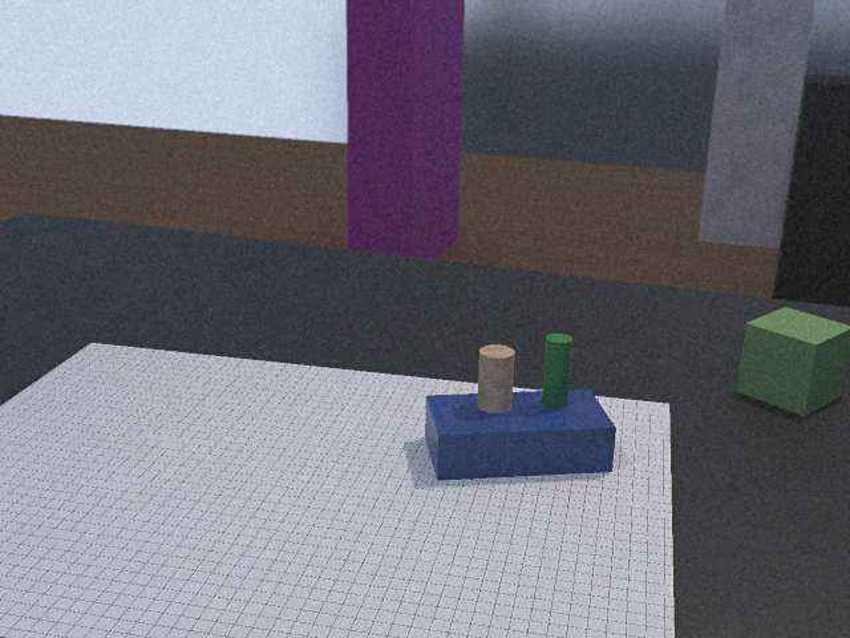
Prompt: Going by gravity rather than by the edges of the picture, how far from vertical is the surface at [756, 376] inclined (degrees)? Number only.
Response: 0

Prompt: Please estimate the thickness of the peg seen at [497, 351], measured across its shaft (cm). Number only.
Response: 2.0

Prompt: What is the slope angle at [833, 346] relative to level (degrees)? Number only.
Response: 89

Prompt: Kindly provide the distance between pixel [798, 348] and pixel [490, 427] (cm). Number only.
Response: 22.2

